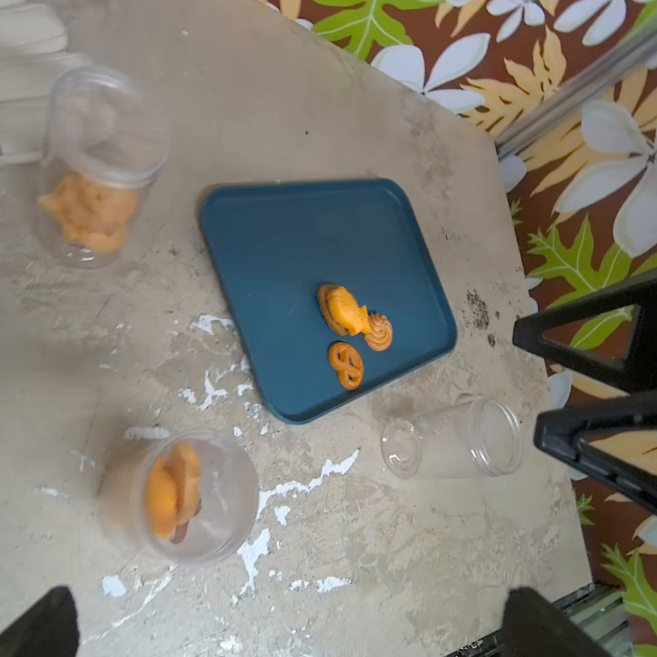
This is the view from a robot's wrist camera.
(1) With pixel columns counted from the left edge, is the jar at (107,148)'s column minus the centre column negative or positive?
Solution: Negative
(2) If this photo were flipped left-to-right, on which side would the jar appear, right or left?
Solution: Right
